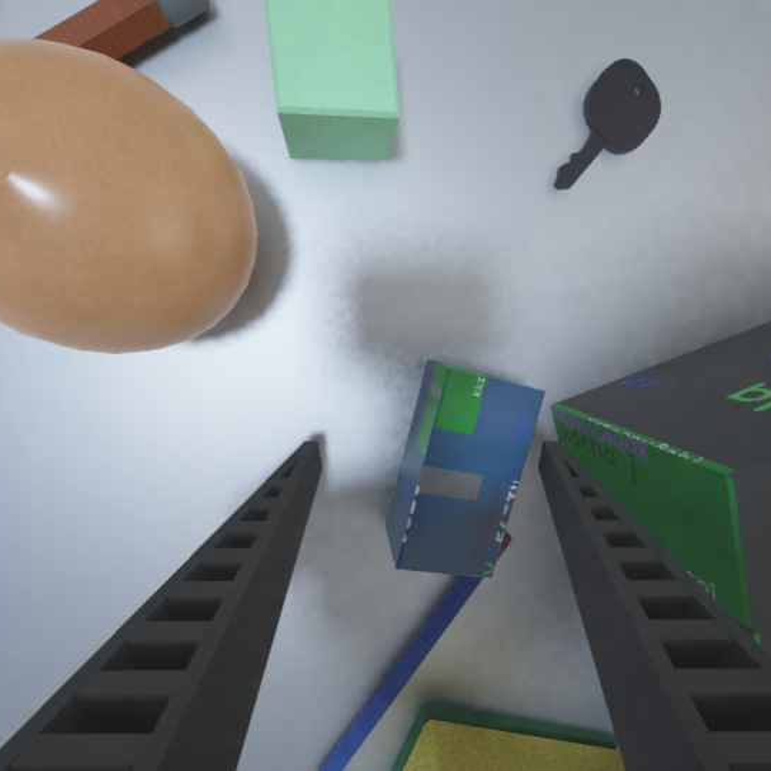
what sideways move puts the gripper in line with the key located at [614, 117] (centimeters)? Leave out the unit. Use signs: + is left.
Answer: -6.2
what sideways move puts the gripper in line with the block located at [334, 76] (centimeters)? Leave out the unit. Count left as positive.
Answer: +2.1
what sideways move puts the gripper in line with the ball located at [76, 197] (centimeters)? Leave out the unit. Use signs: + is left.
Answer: +5.3
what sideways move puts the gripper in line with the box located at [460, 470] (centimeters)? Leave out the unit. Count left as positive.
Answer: -0.9
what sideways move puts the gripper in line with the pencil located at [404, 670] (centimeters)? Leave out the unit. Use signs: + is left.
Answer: +0.9
